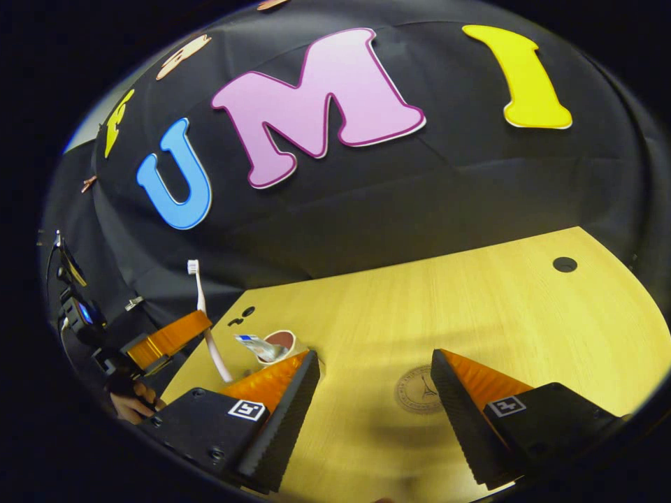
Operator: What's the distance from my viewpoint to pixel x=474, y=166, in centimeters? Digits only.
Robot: 32.4
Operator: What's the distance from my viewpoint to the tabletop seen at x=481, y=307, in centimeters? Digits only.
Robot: 29.8
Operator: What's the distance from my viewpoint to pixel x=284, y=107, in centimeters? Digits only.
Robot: 32.8
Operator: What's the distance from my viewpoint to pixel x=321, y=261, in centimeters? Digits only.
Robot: 58.9
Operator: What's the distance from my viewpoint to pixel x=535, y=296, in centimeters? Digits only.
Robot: 24.7
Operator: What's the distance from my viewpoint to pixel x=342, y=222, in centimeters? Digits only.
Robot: 48.5
